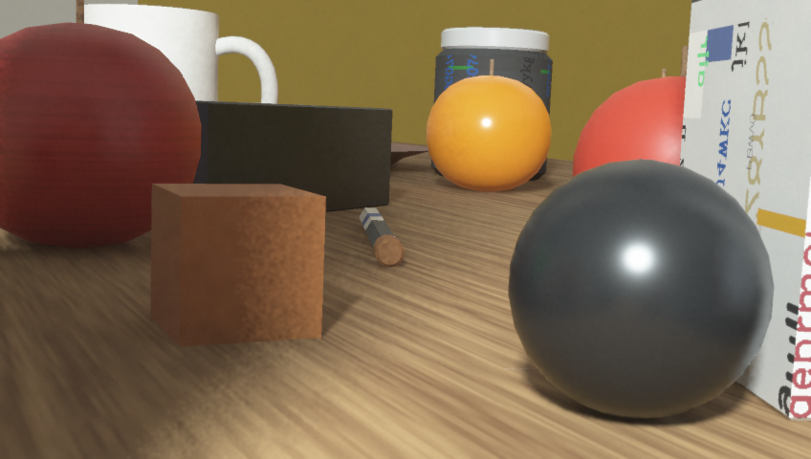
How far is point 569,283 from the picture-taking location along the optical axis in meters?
0.152

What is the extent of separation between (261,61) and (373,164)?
0.453 feet

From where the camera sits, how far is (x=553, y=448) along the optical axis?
0.495 ft

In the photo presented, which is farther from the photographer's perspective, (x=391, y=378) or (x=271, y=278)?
(x=271, y=278)

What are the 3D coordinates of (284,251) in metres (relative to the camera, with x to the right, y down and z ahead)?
(-0.025, 0.005, 0.210)

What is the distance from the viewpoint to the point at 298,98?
504.3cm

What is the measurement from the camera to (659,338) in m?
0.147

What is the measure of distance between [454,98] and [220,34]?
492.3cm

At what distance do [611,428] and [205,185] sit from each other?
11.2 centimetres

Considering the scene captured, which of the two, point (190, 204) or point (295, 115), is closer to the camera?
point (190, 204)

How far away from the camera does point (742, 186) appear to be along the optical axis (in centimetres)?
19.1

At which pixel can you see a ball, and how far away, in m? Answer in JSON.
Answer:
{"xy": [641, 289], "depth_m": 0.147}

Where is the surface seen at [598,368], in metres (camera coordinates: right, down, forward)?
(0.029, 0.021, 0.152)

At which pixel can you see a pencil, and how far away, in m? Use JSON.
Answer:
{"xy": [382, 238], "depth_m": 0.318}

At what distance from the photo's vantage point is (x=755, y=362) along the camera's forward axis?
0.183m

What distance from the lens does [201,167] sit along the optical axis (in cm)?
39.8

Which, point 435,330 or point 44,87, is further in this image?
point 44,87

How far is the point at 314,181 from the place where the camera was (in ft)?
1.498

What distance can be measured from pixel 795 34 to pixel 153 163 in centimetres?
19.7
